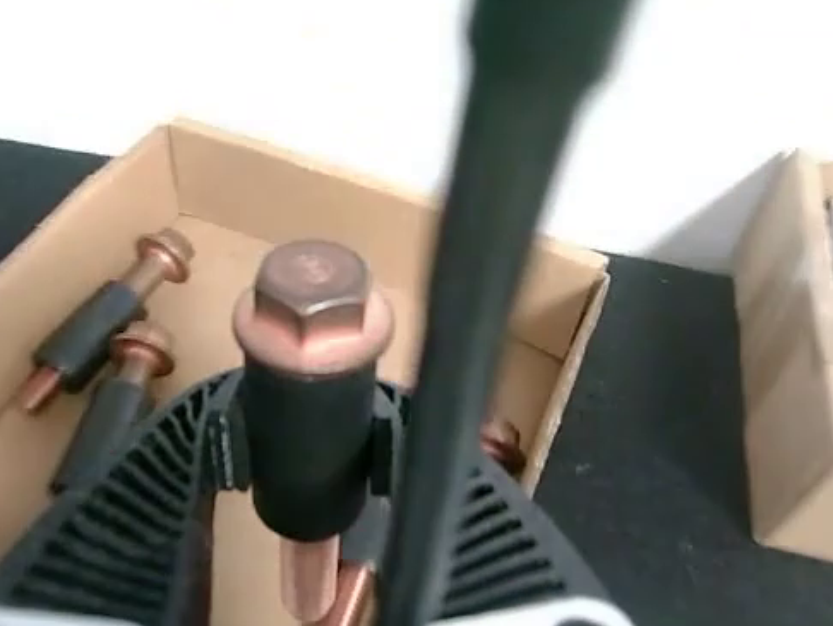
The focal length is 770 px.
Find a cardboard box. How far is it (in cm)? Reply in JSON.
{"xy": [806, 431], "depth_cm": 21.1}
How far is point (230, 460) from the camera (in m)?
0.12
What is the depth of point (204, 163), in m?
0.28
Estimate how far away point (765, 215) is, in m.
0.27
